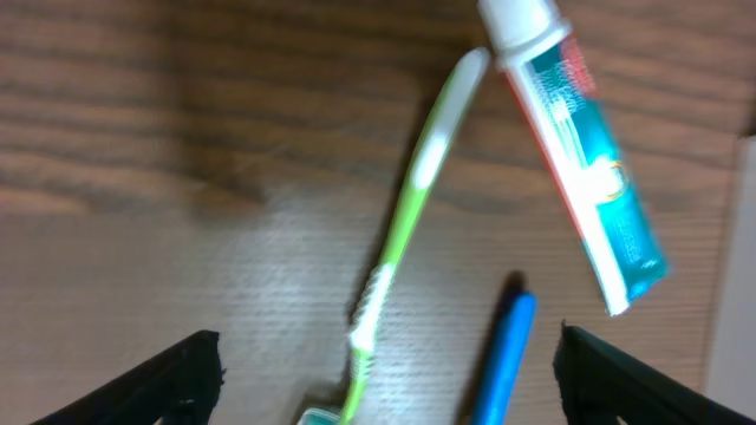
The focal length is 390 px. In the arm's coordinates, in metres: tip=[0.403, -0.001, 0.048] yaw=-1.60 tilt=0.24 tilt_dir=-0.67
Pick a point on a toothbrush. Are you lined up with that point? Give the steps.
Toothbrush: at (447, 112)
Going straight down, the gripper lands at: (356, 259)
Offset right in the image ~ 0.031 m
Offset up in the image ~ 0.057 m
Image right, in the arm's axes = (cos(yaw), sin(yaw)) = (cos(-1.60), sin(-1.60)) = (-0.029, -1.000)
Image up, in the arm's axes = (-sin(yaw), cos(yaw)) = (1.000, -0.029)
Move = offset right * image right + offset up * image up = 0.031 * (-0.029, -1.000) + 0.057 * (1.000, -0.029) = (0.056, -0.033) m
New position = tip + move = (0.403, -0.001) + (0.056, -0.033) = (0.459, -0.034) m
Length of the move = sqrt(0.056**2 + (-0.033)**2) = 0.065 m
Lined up (within 0.02 m)? 0.065 >= 0.02, so no
